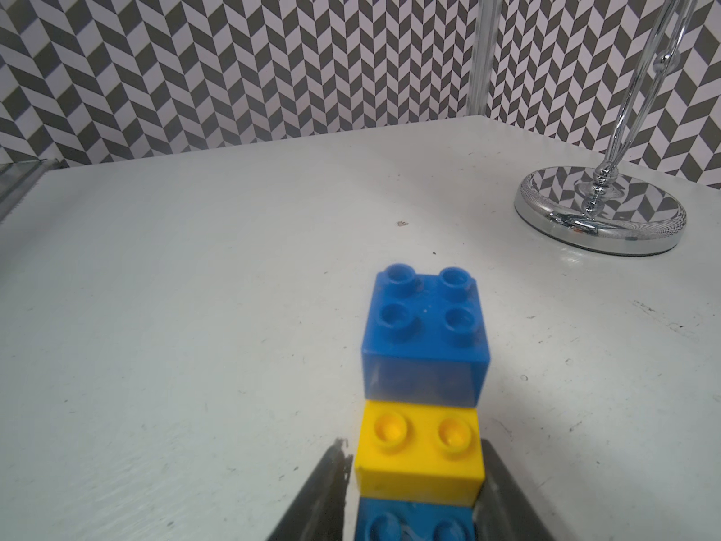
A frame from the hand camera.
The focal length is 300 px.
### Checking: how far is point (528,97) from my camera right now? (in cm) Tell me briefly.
Somewhere near 52.1 cm.

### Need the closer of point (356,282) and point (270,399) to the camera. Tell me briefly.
Closer: point (270,399)

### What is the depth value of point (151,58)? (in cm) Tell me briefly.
About 41.9 cm.

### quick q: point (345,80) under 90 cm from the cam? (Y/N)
Y.

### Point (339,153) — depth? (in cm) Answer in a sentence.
Its depth is about 42.6 cm.

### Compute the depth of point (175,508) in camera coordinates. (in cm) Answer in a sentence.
It's roughly 11.2 cm from the lens.

